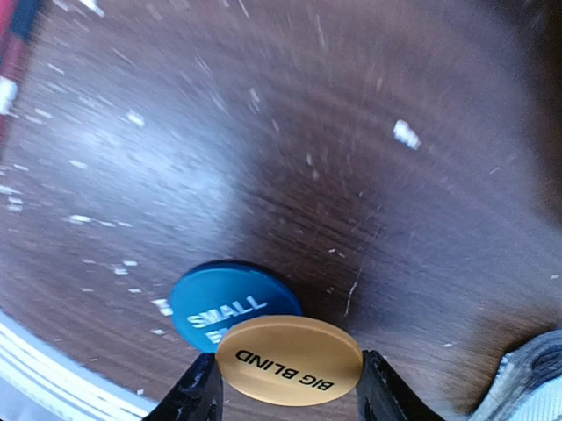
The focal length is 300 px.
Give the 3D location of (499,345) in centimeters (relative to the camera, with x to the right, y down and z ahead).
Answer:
(10.4, 6.7, 10.9)

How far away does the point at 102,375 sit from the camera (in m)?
0.14

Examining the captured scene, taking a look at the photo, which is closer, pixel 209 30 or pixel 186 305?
pixel 209 30

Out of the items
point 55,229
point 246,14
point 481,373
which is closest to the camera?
point 246,14

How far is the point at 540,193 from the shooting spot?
0.257 feet

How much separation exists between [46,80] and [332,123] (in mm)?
94

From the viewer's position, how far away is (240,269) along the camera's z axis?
93 millimetres

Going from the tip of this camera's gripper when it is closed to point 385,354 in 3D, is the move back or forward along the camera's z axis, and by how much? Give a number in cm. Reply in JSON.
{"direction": "forward", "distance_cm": 1.8}

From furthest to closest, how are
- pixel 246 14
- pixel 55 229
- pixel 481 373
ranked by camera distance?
pixel 481 373 > pixel 55 229 > pixel 246 14

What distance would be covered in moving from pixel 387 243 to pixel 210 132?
0.06 m

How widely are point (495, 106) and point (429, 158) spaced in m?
0.03

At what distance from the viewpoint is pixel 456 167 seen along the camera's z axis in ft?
0.25

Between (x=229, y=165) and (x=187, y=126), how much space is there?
1.6 cm

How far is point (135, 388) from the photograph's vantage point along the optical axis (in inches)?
5.39

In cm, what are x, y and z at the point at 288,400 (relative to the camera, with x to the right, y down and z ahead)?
(0.1, 6.8, 9.1)

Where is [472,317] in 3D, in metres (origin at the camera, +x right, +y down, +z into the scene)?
(0.077, 0.045, 0.101)

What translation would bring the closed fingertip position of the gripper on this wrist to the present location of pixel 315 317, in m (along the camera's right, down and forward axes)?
(0.009, -0.015, 0.010)

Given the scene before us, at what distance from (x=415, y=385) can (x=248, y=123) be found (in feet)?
0.46

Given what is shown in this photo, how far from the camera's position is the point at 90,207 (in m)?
0.09

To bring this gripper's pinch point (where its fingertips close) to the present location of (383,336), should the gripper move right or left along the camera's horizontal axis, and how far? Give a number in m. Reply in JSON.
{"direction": "right", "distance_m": 0.037}

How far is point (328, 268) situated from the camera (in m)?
0.09

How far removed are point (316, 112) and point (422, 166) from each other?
34 mm

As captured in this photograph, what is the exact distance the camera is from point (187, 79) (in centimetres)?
7.2

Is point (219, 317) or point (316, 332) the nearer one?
point (316, 332)

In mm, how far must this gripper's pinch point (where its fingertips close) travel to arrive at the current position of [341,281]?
35

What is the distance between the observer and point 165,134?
7.8cm
